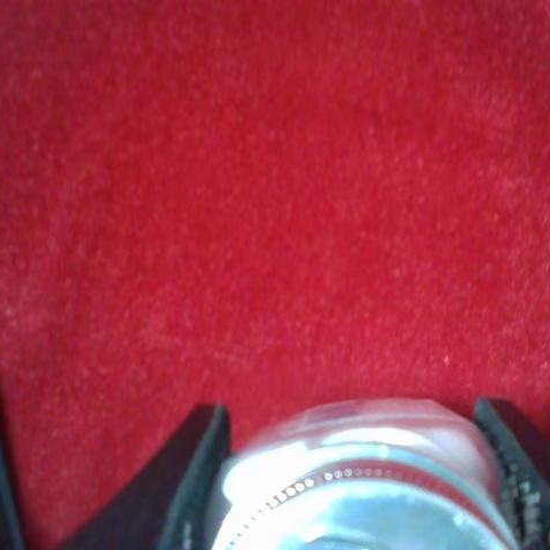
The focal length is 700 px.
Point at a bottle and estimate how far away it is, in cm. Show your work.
Location: (327, 499)
Endpoints: (219, 474), (497, 474)
Apparent size = 497 - 219 = 278 px
Actual size ≈ 3.7 cm
Depth = focal length * actual size / apparent size = 700 * 3.7 / 278 = 9.3 cm
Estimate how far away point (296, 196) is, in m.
0.161
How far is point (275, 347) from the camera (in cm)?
16.6
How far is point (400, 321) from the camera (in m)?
0.166
